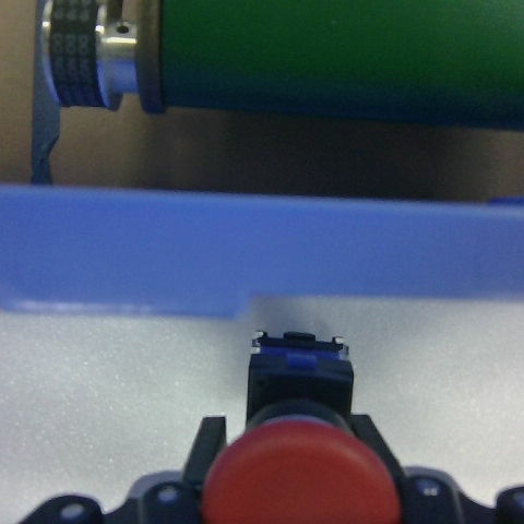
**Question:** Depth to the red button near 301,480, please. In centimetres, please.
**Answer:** The camera sees the red button near 301,480 at a depth of 10.7 cm.

